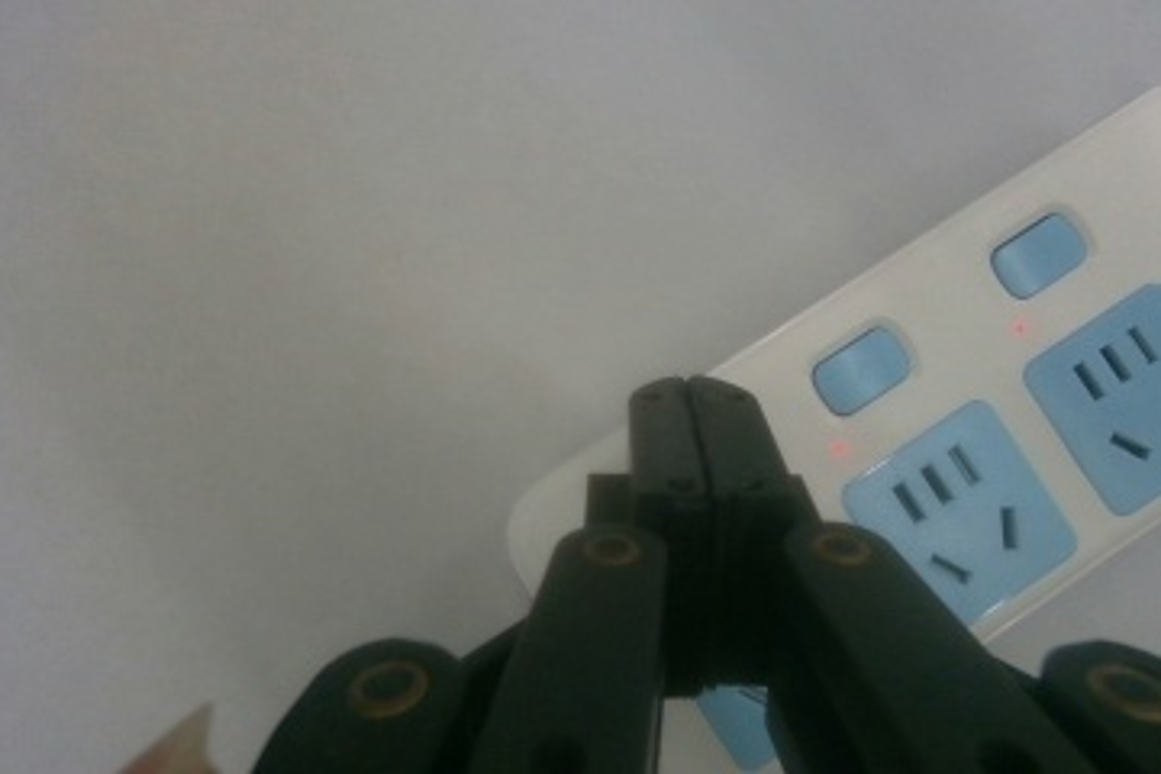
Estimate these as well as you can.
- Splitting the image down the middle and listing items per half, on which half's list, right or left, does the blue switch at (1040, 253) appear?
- Right
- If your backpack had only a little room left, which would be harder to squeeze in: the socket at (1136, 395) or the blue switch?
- The socket
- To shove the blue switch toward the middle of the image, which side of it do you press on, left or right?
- Right
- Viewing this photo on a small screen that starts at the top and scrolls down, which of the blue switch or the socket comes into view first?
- The blue switch
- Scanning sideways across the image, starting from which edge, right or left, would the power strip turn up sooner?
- Right
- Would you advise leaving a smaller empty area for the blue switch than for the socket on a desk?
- Yes
